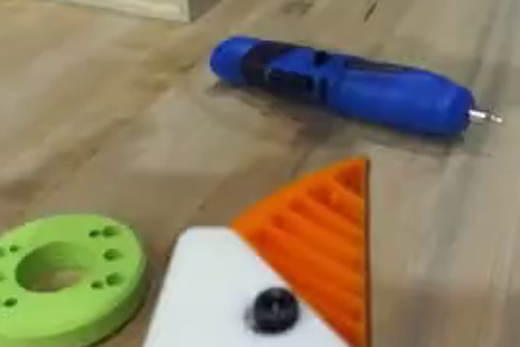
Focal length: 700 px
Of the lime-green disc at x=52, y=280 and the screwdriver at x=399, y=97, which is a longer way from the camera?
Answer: the screwdriver
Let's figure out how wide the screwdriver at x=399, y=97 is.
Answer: roughly 0.043 m
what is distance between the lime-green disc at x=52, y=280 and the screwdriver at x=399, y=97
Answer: roughly 0.245 m
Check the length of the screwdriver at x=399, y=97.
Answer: roughly 0.224 m
